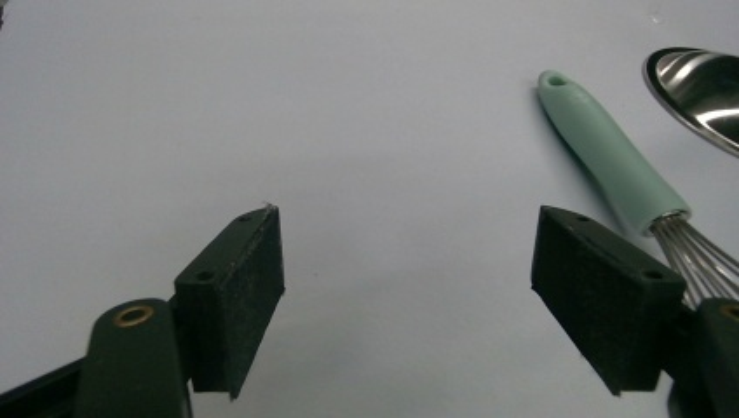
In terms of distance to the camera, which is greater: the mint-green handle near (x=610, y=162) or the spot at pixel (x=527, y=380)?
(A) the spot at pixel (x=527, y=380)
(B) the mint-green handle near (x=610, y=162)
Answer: (B) the mint-green handle near (x=610, y=162)
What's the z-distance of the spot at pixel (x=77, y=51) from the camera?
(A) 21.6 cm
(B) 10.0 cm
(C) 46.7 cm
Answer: (A) 21.6 cm
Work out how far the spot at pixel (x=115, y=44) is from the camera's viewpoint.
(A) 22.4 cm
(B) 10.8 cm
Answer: (A) 22.4 cm
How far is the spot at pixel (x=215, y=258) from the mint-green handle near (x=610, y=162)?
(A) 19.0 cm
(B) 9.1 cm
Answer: (A) 19.0 cm
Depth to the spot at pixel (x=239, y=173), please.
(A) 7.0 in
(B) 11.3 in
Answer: (A) 7.0 in
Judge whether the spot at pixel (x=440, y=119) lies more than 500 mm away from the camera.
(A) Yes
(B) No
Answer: (B) No
